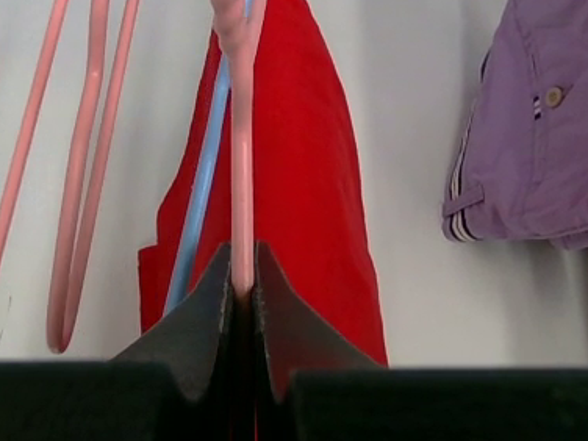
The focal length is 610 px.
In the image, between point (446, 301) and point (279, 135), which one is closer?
point (279, 135)

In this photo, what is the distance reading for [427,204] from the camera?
536mm

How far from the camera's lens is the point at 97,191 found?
1.580 feet

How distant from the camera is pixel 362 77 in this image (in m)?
0.576

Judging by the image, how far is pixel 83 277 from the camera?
454 millimetres

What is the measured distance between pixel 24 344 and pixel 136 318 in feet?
0.265

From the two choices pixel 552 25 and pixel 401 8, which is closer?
pixel 552 25

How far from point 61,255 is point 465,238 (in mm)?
321

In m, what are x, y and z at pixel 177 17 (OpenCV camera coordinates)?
(-0.111, -0.192, 0.564)

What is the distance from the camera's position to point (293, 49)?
297mm

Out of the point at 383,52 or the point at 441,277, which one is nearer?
the point at 441,277

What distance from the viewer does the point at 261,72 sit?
282mm

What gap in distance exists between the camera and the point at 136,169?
19.55 inches

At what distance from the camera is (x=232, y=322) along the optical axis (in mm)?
97

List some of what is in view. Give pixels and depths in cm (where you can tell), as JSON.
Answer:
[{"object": "pink hanger", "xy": [238, 116]}, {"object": "red trousers", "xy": [302, 147], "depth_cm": 26.4}]

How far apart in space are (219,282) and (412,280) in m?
0.405

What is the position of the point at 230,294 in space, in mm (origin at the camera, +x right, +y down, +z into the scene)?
(-12, 13, 110)

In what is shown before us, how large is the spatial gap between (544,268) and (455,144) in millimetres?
131
